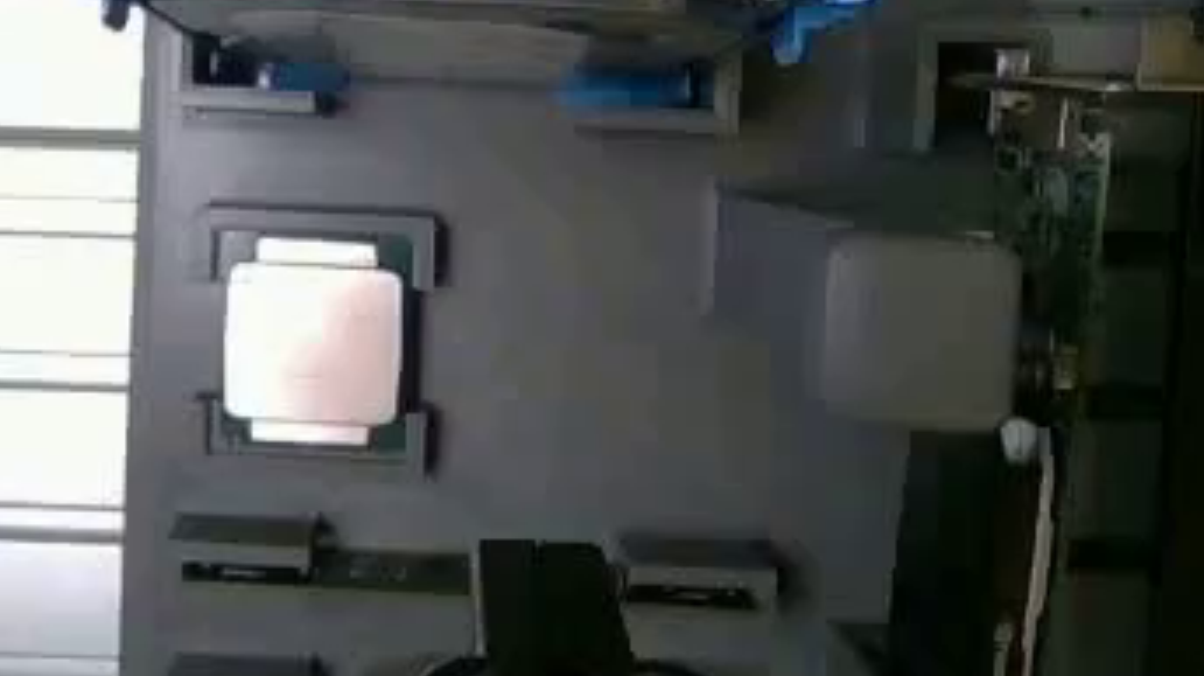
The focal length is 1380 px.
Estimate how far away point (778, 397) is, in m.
0.34
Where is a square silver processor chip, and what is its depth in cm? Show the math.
Pixel: (313, 330)
Edges: (225, 352), (400, 352)
Span in pixels = 400 - 225 = 175 px
Actual span ≈ 4.2 cm
Depth = focal length × actual span / span in pixels = 1380 × 4.2 / 175 = 33.1 cm
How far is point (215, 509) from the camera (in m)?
0.34
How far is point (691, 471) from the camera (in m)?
0.34
